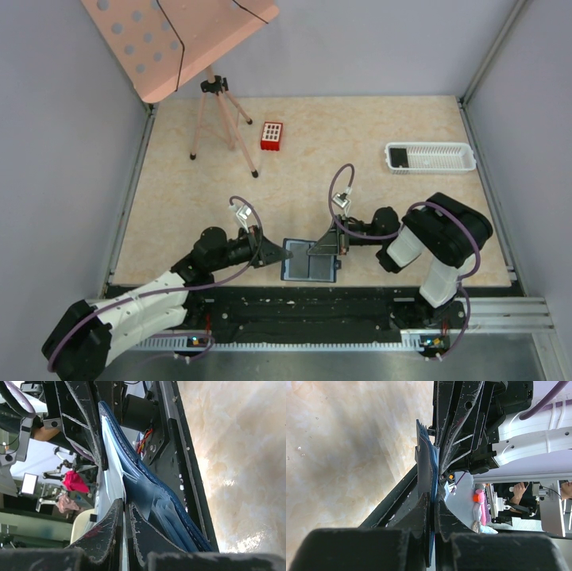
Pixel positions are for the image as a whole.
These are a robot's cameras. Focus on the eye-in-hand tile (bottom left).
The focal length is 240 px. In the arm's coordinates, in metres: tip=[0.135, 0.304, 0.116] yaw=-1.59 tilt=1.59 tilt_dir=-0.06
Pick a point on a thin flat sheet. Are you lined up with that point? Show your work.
Thin flat sheet: pixel (110, 452)
Going straight down, the gripper lands at: (261, 534)
Offset right in the image ≈ 0.016 m (measured parallel to the ground, though from here the point appears left of the landing spot)
Offset up in the image ≈ 0.024 m
Image right, in the arm's axes = (cos(yaw), sin(yaw)) = (cos(-1.59), sin(-1.59)) = (-0.019, -1.000)
Image up, in the arm's axes = (-sin(yaw), cos(yaw)) = (1.000, -0.019)
Move = offset right · image right + offset up · image up = 0.016 · (-0.019, -1.000) + 0.024 · (1.000, -0.019) = (0.024, -0.016) m
Goal = tip + move = (0.135, 0.304) + (0.024, -0.016) = (0.159, 0.288) m
Distance to move = √(0.024² + (-0.016)²) = 0.029 m
Lined up (within 0.02 m)? 0.029 ≥ 0.02, so no
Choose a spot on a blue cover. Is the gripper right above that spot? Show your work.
Blue cover: pixel (163, 502)
Going straight down, the gripper lands at: (261, 534)
Offset right in the image ≈ 0.026 m (measured parallel to the ground, though from here the point appears left of the landing spot)
Offset up in the image ≈ -0.013 m (measured parallel to the ground, though from here the point appears above the landing spot)
Image right, in the arm's axes = (cos(yaw), sin(yaw)) = (cos(-1.59), sin(-1.59)) = (-0.019, -1.000)
Image up, in the arm's axes = (-sin(yaw), cos(yaw)) = (1.000, -0.019)
Move = offset right · image right + offset up · image up = 0.026 · (-0.019, -1.000) + (-0.013) · (1.000, -0.019) = (-0.013, -0.026) m
Goal = tip + move = (0.135, 0.304) + (-0.013, -0.026) = (0.122, 0.278) m
Distance to move = √((-0.013)² + (-0.026)²) = 0.029 m
Lined up (within 0.02 m)? 0.029 ≥ 0.02, so no
